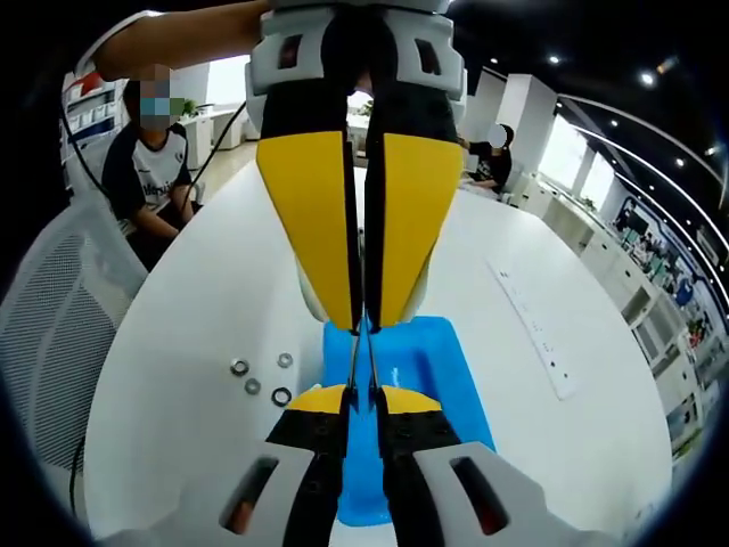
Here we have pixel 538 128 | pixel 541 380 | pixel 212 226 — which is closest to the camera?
pixel 541 380

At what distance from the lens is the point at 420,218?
0.177 feet

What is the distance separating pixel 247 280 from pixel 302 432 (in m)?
0.255

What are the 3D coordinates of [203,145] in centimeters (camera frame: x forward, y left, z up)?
(237.6, 225.5, 183.2)

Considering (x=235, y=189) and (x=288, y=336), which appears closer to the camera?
(x=288, y=336)

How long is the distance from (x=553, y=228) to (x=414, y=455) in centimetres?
335.7

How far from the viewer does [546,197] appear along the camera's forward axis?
2292 mm

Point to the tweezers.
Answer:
(373,367)

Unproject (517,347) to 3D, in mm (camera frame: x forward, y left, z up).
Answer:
(284, -213, -97)

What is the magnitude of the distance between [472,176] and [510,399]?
7.816ft

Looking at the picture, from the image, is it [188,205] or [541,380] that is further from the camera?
[188,205]

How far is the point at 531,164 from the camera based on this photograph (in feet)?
10.346

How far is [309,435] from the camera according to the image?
2.58 inches

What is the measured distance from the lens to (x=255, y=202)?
43.9cm

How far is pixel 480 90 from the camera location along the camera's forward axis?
297.1 cm

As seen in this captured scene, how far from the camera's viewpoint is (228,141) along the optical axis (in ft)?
10.045

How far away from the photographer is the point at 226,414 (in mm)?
159

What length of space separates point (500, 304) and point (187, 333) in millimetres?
434
